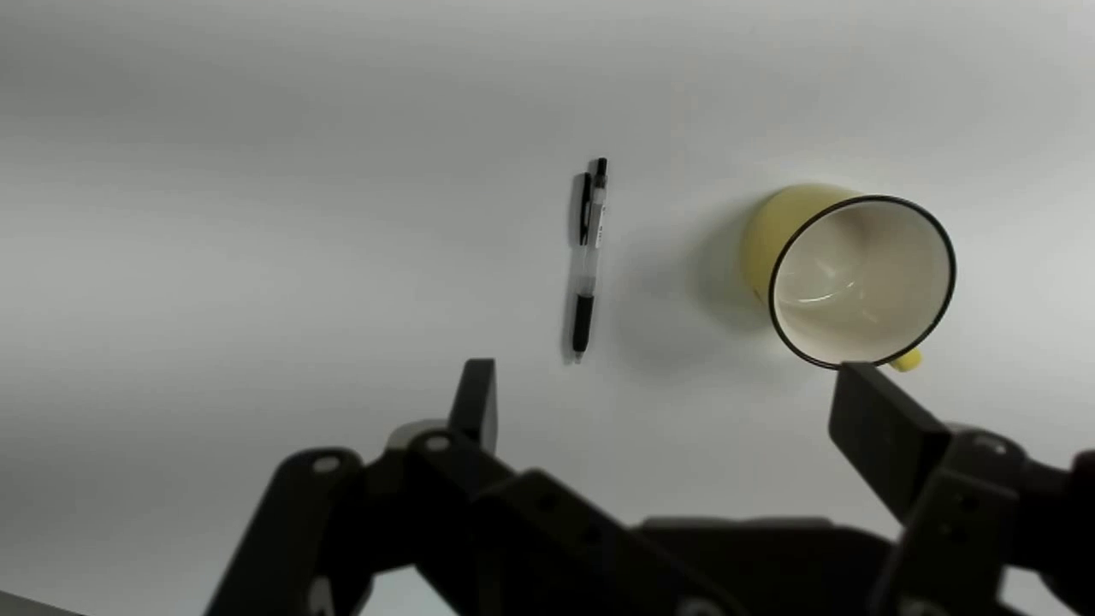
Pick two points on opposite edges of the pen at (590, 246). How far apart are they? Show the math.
Actual span ≈ 14.1 cm
Edge pixels: (579, 362), (599, 158)
Span in pixels = √((599 - 579)² + (362 - 158)²) = 205 px
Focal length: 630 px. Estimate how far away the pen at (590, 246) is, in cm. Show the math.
Depth = focal length · actual span / span in pixels = 630 · 14.1 / 205 = 43.3 cm
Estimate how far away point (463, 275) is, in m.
0.429
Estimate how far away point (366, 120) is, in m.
0.396
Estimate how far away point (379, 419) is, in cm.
47.1
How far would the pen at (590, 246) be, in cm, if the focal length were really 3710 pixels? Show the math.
Depth = focal length · actual span / span in pixels = 3710 · 14.1 / 205 = 255.2 cm
